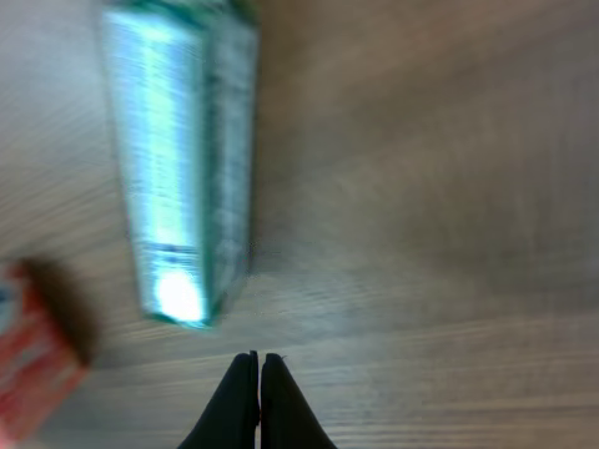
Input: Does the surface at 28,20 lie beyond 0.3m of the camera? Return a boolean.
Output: False
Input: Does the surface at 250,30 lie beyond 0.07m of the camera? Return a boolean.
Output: True
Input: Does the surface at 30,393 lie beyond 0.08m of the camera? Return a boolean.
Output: True
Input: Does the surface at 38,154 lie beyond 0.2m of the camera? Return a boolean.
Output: False
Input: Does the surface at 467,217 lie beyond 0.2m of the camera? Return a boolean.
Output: False
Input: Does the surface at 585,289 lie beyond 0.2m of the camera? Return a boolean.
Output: False
